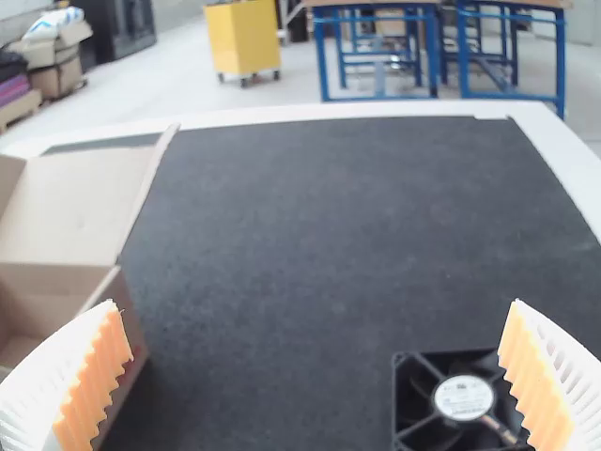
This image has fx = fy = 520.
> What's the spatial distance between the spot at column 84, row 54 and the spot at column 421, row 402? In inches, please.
301.9
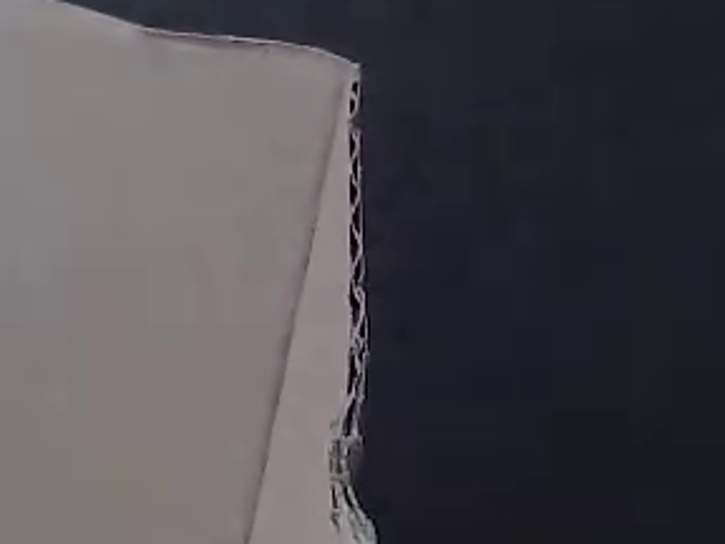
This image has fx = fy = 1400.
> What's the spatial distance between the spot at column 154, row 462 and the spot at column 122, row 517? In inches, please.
0.4
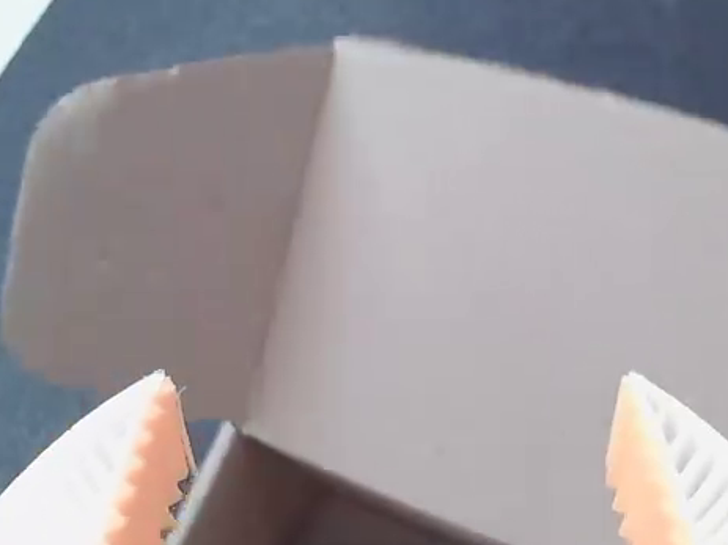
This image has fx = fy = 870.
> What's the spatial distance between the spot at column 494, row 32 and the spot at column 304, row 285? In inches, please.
9.1
